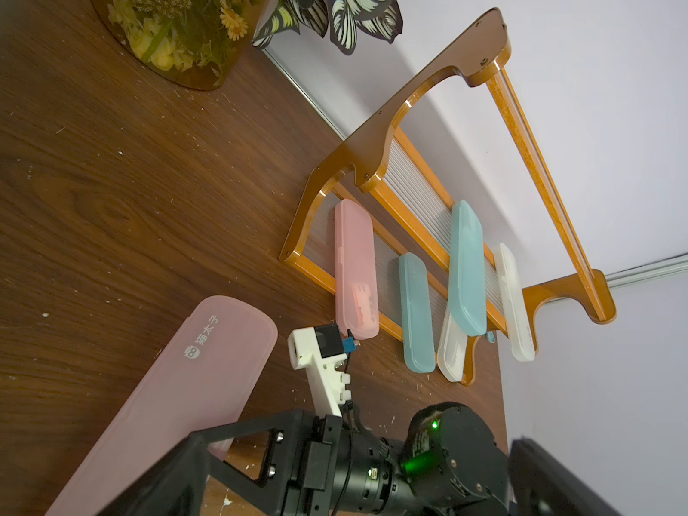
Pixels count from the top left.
- Imagine wiping the image blank with a sideways stroke beginning at the right border. Does the vase vanish ahead of the centre point?
- No
- If the robot grabbed at the view's centre and missed the vase, on which side of the vase did that attempt land, left or right?
- Right
